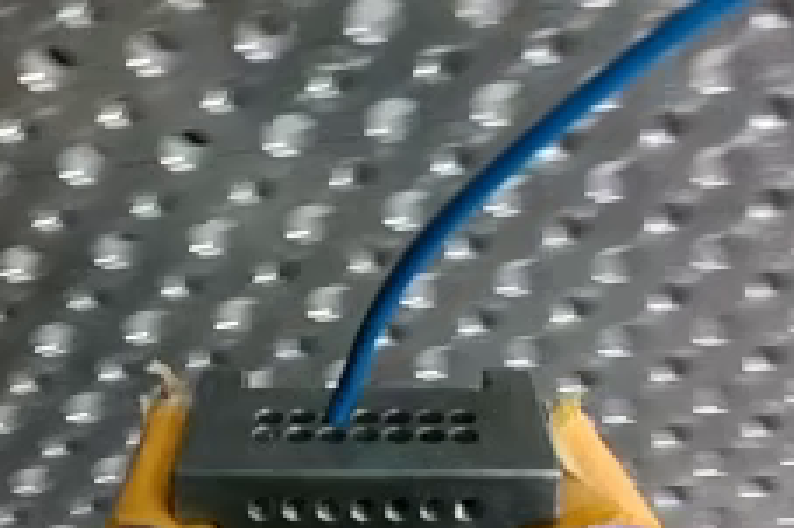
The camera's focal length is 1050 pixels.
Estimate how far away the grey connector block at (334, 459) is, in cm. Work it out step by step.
Actual size ≈ 4.0 cm
Endpoints: (180, 459), (554, 459)
Size in pixels = 554 - 180 = 374 px
Depth = focal length * actual size / size in pixels = 1050 * 4.0 / 374 = 11.2 cm
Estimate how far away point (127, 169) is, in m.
0.204
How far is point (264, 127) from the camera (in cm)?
19.9
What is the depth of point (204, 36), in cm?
18.9
